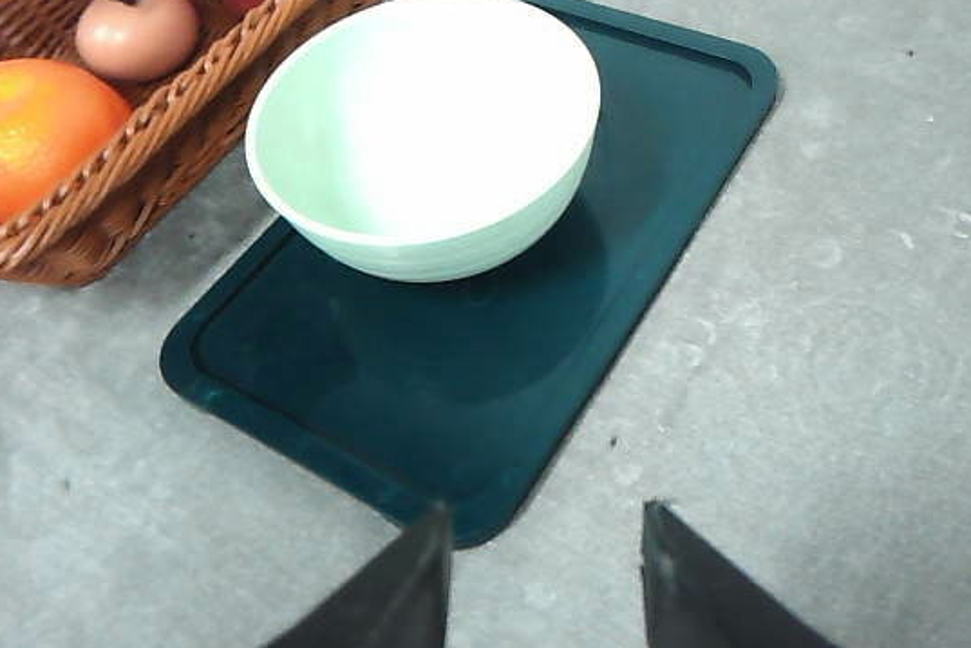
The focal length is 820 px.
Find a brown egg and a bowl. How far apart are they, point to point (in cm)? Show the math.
Brown egg: pixel (127, 42), depth ≈ 38.3 cm
Bowl: pixel (422, 136), depth ≈ 36.0 cm
Difference in the image plane ≈ 14.9 cm
Depth difference = 38.3 − 36.0 = 2.3 cm
Total distance = √(difference in the image plane² + depth difference²) = √(14.9² + 2.3²) = 15.1 cm
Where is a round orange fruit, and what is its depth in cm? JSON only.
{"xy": [28, 118], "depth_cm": 31.5}
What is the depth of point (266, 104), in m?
0.32
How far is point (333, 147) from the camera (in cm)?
34.3
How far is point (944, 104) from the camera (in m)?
0.36
